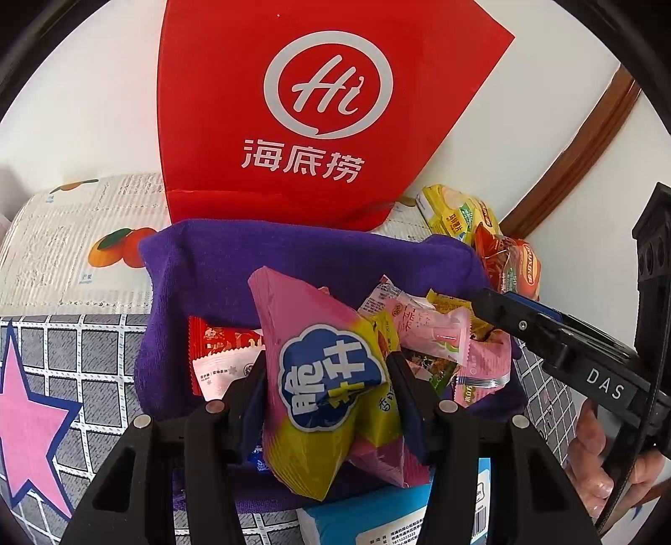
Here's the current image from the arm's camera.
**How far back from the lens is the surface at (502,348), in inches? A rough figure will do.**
approx. 8 inches

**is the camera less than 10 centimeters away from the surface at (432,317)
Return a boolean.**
false

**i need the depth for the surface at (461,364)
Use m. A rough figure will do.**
approx. 0.16 meters

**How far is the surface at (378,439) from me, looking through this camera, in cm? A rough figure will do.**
approx. 9 centimeters

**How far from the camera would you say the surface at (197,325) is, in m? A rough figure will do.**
approx. 0.16 meters

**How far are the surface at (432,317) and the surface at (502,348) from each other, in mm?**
approx. 96 millimeters

